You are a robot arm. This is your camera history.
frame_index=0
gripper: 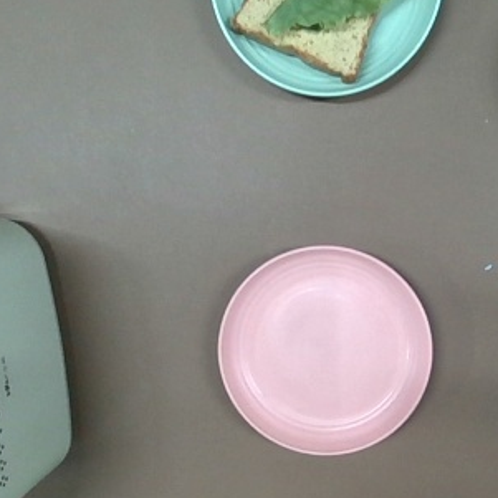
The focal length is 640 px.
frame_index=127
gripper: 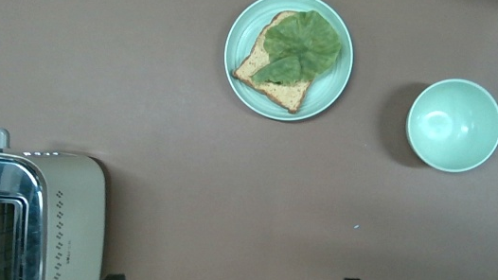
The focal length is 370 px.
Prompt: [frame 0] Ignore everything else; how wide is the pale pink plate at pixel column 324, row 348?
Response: 20.2 centimeters

